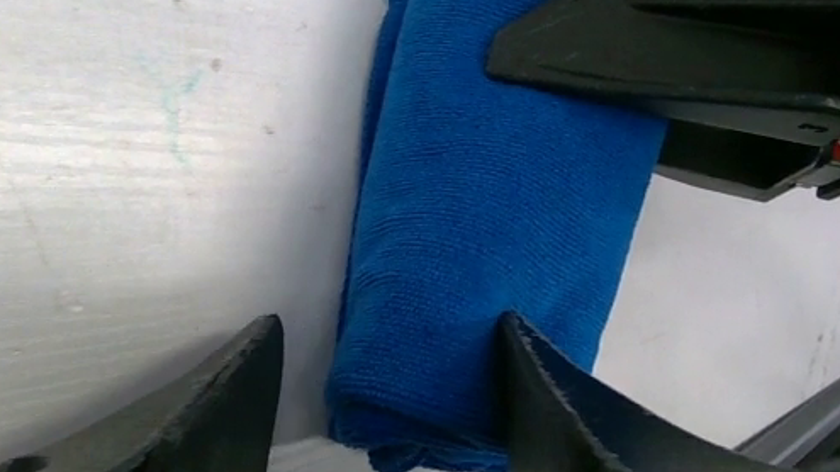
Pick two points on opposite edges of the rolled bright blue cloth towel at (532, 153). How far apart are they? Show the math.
Physical size ≈ 7.9 cm
Edge pixels: (364, 130), (653, 171)
Size in the image = √((653 - 364)² + (171 - 130)²) = 292 px
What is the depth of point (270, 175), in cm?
16.7
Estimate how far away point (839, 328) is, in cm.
44.5
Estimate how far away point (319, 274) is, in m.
0.173
